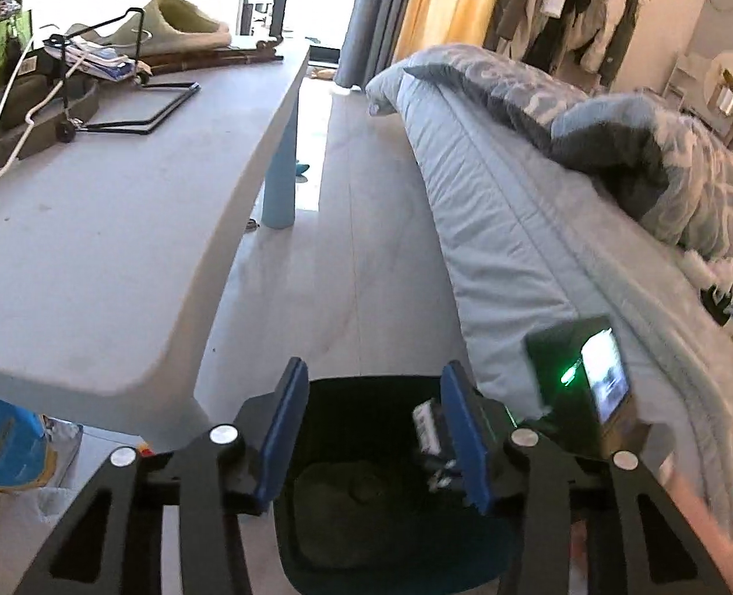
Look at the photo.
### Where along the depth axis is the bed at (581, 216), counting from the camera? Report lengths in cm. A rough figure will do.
Roughly 35 cm

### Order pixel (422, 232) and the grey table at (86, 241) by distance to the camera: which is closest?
The grey table at (86, 241)

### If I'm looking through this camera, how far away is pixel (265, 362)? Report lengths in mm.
Roughly 637 mm

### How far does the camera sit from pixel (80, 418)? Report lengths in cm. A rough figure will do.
Roughly 13 cm

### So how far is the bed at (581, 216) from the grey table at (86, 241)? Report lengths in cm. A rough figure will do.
Roughly 46 cm

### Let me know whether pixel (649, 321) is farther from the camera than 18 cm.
Yes

